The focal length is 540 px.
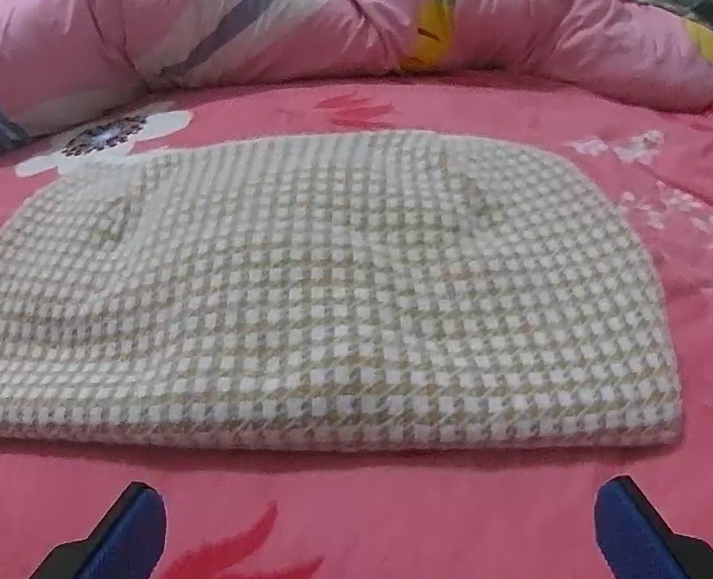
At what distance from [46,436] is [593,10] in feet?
2.683

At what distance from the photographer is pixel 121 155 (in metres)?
0.608

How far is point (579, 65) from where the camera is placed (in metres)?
0.690

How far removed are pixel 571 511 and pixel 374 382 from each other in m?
0.127

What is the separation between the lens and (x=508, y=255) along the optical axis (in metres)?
0.358

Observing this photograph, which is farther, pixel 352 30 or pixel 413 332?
pixel 352 30

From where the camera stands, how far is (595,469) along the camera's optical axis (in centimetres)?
27.3

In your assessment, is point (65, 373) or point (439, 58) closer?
point (65, 373)

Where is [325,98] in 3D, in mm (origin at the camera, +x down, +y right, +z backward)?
(-255, -43, -691)

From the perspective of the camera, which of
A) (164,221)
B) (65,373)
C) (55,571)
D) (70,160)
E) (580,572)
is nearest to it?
(55,571)

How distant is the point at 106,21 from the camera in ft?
2.099

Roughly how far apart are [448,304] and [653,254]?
211 millimetres

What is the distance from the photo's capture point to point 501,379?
11.49 inches

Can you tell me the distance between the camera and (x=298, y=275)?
32.8cm

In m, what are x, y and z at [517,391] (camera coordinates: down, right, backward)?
(0.056, 0.089, -0.286)

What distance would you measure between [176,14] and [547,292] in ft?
2.072

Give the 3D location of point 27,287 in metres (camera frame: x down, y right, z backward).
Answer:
(-0.007, -0.236, -0.339)

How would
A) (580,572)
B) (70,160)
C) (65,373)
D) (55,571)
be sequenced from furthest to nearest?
(70,160) > (65,373) > (580,572) > (55,571)

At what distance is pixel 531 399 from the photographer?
0.281m

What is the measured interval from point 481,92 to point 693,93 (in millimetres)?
324

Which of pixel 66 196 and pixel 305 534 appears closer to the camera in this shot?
pixel 305 534

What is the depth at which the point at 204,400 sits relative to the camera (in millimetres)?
280

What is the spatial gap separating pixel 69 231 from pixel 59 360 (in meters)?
0.123
